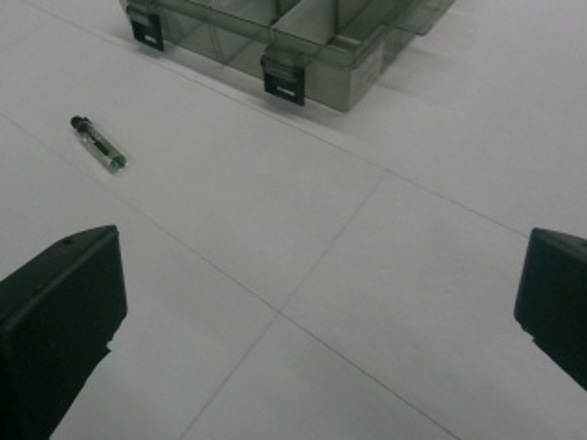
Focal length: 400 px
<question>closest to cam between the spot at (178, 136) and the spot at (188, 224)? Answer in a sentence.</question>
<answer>Looking at the spot at (178, 136) and the spot at (188, 224), the camera sits closer to the spot at (188, 224).</answer>
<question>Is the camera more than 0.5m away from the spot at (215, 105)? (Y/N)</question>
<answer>N</answer>
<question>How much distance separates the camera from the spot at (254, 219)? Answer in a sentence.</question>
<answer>The distance between the lens and the spot at (254, 219) is 0.201m.</answer>
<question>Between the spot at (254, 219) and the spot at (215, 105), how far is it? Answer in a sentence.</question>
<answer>The distance from the spot at (215, 105) to the spot at (254, 219) is 0.089m.</answer>
